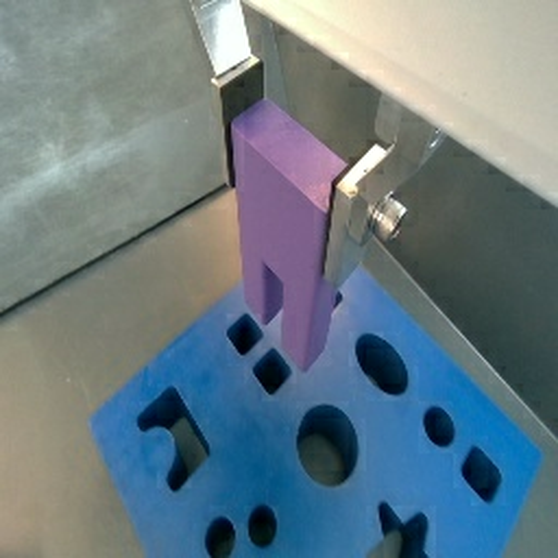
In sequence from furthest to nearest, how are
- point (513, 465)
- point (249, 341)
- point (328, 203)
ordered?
point (249, 341) → point (513, 465) → point (328, 203)

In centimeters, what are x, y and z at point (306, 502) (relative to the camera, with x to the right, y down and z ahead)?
(2.2, 10.8, 21.7)

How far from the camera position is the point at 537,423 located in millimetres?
296

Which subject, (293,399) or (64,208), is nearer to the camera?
(293,399)

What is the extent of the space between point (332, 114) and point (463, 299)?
20.9cm

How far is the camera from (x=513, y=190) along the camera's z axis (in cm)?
26.4

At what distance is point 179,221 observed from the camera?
393 mm

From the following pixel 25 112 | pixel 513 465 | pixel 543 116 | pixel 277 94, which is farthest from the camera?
pixel 277 94

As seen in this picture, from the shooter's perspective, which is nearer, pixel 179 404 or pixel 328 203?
pixel 328 203

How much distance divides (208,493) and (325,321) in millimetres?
123

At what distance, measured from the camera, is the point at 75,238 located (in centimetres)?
35.0

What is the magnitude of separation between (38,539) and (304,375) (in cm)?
21.4

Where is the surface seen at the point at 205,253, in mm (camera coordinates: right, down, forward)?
(-73, -20, 372)

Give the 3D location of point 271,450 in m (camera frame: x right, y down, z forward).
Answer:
(-0.001, 0.088, 0.232)

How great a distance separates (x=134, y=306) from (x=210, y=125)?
0.609 feet

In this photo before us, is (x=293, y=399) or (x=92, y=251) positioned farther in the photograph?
(x=92, y=251)

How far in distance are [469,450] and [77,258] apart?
0.375m

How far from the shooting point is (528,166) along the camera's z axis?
6.4cm

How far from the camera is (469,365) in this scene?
0.320 metres

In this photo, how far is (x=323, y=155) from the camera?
12.1 cm

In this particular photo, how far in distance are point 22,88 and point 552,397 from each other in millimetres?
528

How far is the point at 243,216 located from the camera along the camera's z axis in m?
0.157

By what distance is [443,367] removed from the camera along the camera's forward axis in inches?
10.38
